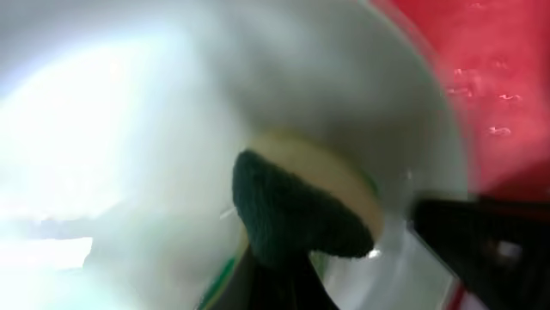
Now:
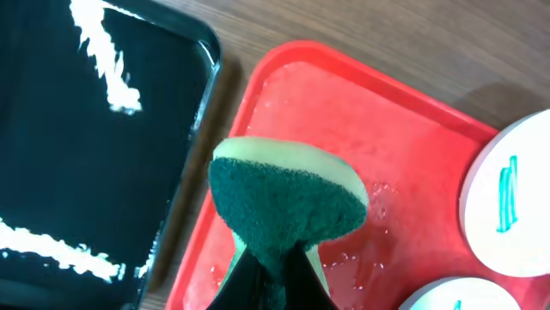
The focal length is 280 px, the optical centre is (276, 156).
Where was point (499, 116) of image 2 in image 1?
out of view
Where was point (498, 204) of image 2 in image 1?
out of view
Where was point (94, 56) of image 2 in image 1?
out of view
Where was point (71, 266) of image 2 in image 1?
out of view
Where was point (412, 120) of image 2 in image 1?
out of view
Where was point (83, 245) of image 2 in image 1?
out of view
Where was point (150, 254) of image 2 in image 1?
out of view
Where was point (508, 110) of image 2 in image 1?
out of view
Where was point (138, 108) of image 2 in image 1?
out of view
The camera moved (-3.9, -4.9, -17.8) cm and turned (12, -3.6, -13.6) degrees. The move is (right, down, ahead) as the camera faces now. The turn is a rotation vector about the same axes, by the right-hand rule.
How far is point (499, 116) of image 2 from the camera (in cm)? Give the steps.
Same point in image 1: out of view, so can't triangulate
Depth ≈ 29.3 cm
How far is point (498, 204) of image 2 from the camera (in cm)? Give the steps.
Same point in image 1: out of view, so can't triangulate
Depth ≈ 29.2 cm
